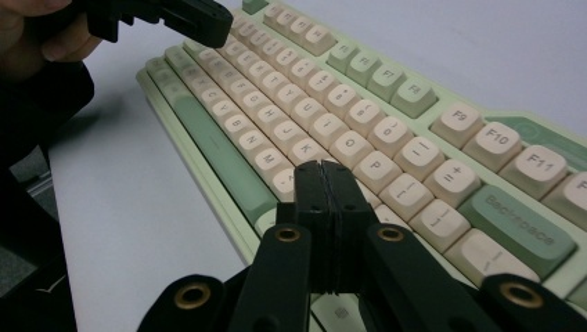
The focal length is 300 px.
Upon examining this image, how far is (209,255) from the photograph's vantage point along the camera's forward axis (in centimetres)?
17.0

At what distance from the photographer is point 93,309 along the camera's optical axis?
0.166 m

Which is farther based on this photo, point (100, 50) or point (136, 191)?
point (100, 50)

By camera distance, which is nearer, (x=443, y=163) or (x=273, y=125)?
(x=443, y=163)

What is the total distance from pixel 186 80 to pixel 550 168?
0.223 meters

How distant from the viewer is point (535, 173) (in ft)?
0.401

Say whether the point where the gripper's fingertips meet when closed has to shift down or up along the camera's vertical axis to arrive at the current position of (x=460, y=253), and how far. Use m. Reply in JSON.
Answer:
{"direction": "down", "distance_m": 0.028}

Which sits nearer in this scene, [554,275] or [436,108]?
[554,275]

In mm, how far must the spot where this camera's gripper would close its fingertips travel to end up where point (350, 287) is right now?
44

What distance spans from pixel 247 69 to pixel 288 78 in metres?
0.033

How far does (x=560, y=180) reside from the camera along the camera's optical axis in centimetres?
12.3

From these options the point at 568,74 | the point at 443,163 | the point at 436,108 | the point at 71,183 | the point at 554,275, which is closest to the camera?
the point at 554,275

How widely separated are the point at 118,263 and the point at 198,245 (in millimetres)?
51

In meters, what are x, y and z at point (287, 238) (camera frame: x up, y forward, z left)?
(-0.017, 0.070, 0.001)

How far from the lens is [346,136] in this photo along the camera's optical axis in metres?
0.161

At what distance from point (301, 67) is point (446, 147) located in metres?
0.103

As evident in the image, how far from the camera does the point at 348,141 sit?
15.9 cm

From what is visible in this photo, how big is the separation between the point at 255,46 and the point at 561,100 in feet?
0.670

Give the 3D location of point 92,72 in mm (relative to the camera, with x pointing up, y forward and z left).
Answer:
(101, 322, 217)

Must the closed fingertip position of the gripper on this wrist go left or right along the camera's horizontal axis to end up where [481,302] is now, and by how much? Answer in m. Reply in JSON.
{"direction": "right", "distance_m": 0.025}

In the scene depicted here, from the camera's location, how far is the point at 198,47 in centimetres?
24.8

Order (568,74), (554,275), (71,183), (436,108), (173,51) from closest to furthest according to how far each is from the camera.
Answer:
(554,275) < (436,108) < (568,74) < (71,183) < (173,51)

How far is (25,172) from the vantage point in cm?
113.0

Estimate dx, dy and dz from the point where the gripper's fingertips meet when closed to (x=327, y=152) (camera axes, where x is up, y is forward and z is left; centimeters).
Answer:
(1.3, 5.0, -1.0)

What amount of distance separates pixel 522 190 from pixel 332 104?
0.328ft

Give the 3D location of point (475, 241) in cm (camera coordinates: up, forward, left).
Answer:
(-3.0, 11.7, -7.1)

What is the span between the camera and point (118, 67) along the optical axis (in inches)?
12.51
